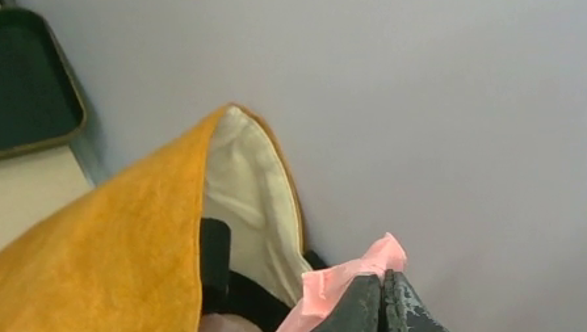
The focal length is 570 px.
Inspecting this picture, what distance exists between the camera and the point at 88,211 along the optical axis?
0.315 metres

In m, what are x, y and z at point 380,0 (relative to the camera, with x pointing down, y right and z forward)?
(-0.075, 0.040, 0.257)

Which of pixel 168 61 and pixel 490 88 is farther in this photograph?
pixel 168 61

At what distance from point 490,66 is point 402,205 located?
0.091 m

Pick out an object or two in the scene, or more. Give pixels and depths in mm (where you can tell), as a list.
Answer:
- paper bag (86, 260): 297 mm
- pink bag (356, 269)

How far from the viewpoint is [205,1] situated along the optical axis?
0.377 meters

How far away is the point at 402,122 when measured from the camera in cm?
26.5

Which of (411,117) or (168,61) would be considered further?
(168,61)

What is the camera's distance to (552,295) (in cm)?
22.5

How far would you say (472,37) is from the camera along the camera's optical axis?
0.221m

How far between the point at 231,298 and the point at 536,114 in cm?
24.9

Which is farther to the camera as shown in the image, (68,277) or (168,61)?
(168,61)

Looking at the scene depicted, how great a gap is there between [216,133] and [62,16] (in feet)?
1.150

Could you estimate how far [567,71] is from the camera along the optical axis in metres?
0.192

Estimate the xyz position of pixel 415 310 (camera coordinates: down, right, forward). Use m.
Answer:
(0.028, 0.024, 0.109)

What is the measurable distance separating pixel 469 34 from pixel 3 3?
0.643m

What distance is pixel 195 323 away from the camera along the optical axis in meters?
0.256

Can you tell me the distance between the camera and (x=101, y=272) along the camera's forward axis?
0.290m
